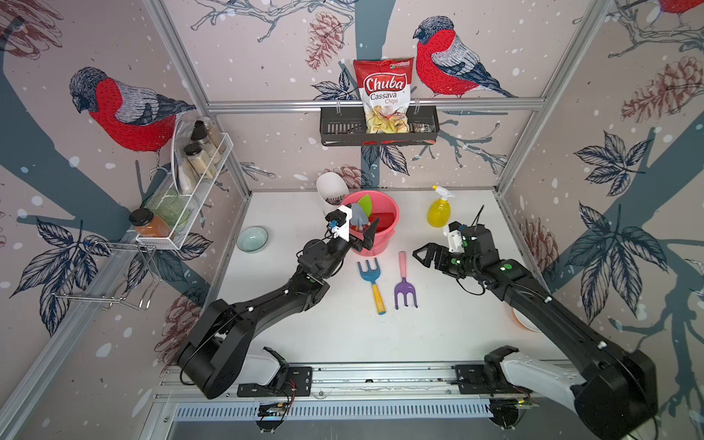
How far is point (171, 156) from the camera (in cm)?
64.2
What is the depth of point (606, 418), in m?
0.400
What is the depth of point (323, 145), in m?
0.920
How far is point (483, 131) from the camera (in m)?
1.089
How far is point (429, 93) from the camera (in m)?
0.957
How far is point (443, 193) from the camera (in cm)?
99.3
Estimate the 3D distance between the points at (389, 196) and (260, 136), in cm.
57.4
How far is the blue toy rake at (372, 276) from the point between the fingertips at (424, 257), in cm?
21.5
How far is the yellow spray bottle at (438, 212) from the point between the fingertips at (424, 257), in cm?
35.9
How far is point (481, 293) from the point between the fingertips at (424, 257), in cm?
19.6
